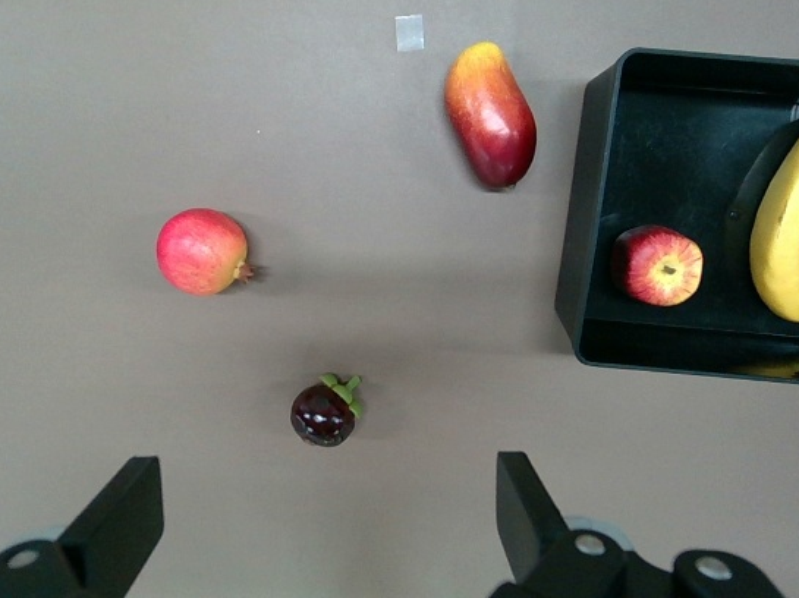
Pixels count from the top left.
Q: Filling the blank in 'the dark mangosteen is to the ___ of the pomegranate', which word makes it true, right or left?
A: right
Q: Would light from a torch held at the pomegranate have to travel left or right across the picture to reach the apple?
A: right
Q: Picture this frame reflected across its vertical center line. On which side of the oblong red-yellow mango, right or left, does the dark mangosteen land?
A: right
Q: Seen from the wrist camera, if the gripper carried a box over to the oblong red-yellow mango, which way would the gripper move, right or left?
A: right
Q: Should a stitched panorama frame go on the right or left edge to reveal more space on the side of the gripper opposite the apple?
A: left
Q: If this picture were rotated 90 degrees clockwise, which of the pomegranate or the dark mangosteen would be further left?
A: the dark mangosteen
